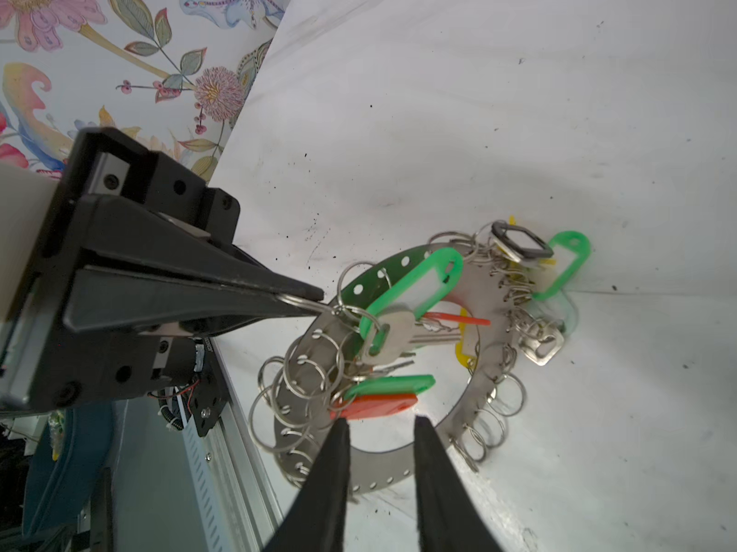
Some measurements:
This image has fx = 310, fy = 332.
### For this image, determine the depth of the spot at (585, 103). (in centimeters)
roughly 19.4 cm

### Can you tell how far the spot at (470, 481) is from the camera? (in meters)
roughly 0.201 m

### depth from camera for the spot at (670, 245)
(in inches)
roughly 6.1 in

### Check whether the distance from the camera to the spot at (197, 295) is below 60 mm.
nope

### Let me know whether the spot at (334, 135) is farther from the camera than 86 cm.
nope

